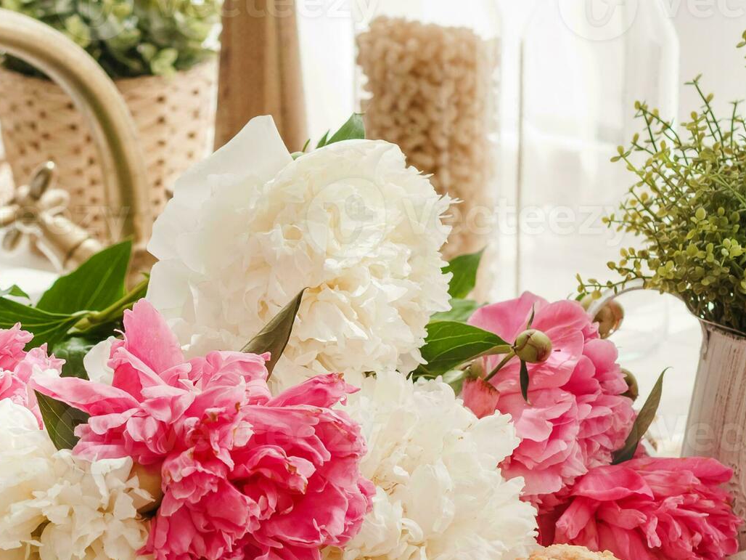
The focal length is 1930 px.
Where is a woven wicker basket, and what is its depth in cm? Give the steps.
Pixel: (78, 148)
Opposite edges: (3, 139), (210, 127)
Span in the image = sqrt((210 - 3)**2 + (139 - 127)**2) = 207 px
Physical span ~ 17.4 cm
Depth = focal length * physical span / span in the image = 1930 * 17.4 / 207 = 162.2 cm
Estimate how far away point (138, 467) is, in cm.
77.6
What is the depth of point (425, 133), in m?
1.29
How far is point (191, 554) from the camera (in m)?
0.77
